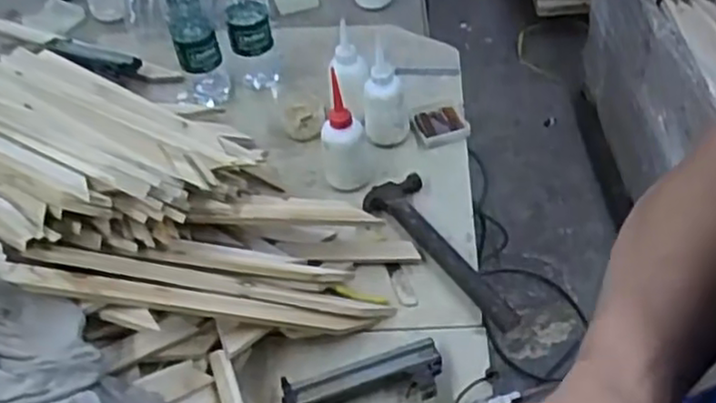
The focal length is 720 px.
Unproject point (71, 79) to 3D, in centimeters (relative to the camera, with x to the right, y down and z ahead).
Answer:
(-37.4, -15.9, 101.4)

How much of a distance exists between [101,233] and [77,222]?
2.7cm

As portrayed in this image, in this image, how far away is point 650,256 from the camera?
0.356m

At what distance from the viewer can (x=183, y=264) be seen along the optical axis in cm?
81.9

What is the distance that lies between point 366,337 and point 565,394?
55.0 centimetres

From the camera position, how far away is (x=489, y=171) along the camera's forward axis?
80.09 inches

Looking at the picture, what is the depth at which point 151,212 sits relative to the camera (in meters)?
0.811

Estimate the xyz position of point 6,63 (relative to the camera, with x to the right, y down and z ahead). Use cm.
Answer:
(-47.0, -18.5, 105.0)

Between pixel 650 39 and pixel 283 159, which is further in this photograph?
pixel 650 39

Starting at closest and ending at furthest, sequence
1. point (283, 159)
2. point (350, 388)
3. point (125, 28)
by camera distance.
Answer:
point (350, 388) < point (283, 159) < point (125, 28)

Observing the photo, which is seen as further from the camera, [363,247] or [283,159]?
[283,159]

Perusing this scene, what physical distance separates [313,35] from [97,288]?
613 mm

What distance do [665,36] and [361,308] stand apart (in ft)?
3.001

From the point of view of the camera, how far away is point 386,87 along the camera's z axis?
0.959 meters

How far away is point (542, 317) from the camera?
5.181 feet

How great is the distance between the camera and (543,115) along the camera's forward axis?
2.081 metres

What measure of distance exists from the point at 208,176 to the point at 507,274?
97.4 cm

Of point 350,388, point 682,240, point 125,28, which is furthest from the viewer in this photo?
point 125,28

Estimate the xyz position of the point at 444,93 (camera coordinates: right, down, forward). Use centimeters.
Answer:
(13.0, -15.9, 106.9)

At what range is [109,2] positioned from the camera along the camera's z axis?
134.0 cm

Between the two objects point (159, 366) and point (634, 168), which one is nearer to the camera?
point (159, 366)

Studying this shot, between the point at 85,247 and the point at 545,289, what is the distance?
3.629ft

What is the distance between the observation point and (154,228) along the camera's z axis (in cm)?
81.7
